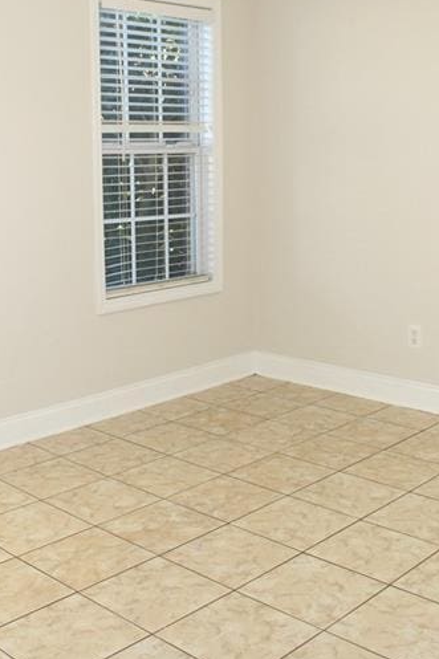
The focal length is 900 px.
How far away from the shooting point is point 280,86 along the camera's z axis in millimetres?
4937

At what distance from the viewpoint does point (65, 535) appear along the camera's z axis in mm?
3227

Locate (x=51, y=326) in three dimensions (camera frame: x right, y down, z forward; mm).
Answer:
(-788, -13, 4236)

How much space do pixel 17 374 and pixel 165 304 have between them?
3.13ft

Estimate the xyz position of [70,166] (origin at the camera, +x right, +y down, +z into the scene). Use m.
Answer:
(-0.70, -0.77, 4.20)

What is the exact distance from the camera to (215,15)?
15.7ft

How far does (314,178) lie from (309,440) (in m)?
1.50

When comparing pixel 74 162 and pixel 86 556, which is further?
pixel 74 162

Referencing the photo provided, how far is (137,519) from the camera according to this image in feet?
11.0

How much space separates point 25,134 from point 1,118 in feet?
0.46

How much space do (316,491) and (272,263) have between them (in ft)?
6.14

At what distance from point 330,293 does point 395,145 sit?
89 centimetres

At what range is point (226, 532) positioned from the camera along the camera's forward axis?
10.6 ft

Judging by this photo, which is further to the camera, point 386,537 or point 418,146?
point 418,146

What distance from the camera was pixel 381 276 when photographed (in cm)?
468

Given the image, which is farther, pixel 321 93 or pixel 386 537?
pixel 321 93

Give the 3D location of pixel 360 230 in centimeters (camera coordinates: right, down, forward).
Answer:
(74, -52, 473)

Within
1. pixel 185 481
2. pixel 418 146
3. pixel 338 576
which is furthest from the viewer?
pixel 418 146

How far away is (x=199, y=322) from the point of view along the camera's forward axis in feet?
16.4

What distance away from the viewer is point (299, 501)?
349cm

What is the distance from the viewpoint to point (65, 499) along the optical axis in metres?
3.54

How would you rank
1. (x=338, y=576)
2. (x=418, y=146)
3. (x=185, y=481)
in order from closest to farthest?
(x=338, y=576) → (x=185, y=481) → (x=418, y=146)

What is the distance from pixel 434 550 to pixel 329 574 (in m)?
0.40
